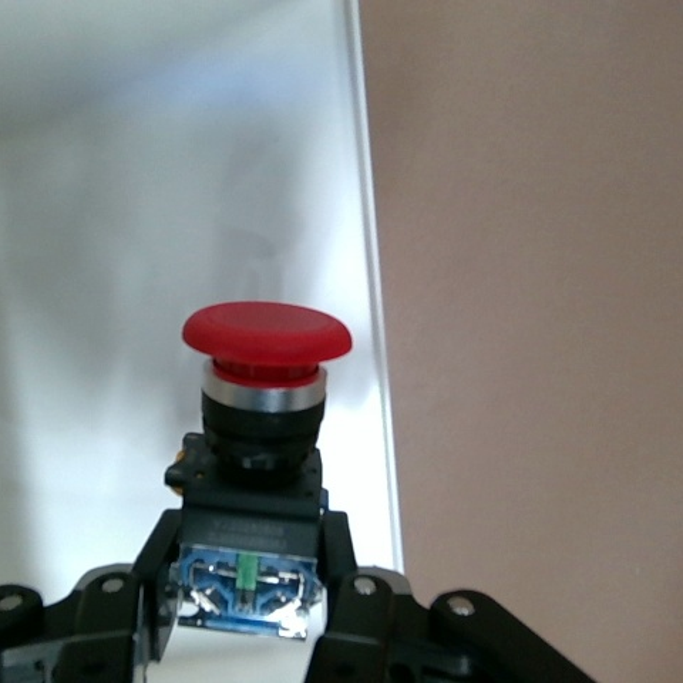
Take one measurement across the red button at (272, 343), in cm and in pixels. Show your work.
Real span ≈ 3.8 cm
Opposite edges: (185, 340), (350, 347)
Span in the image = √((350 − 185)² + (347 − 340)²) = 165 px
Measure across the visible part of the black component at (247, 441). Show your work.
Real span ≈ 2.5 cm
Opposite edges: (205, 439), (313, 445)
Span in the image = √((313 − 205)² + (445 − 439)²) = 108 px
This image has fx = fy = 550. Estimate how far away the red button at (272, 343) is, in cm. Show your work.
Distance = focal length × real span / span in the image = 550 × 3.8 / 165 = 12.7 cm
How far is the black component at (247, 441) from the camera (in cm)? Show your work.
Distance = focal length × real span / span in the image = 550 × 2.5 / 108 = 12.7 cm
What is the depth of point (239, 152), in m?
0.188
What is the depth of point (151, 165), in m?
0.189
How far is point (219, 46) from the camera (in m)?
0.182
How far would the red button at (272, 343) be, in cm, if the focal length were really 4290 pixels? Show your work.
Distance = focal length × real span / span in the image = 4290 × 3.8 / 165 = 98.8 cm
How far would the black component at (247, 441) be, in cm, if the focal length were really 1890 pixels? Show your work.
Distance = focal length × real span / span in the image = 1890 × 2.5 / 108 = 43.8 cm
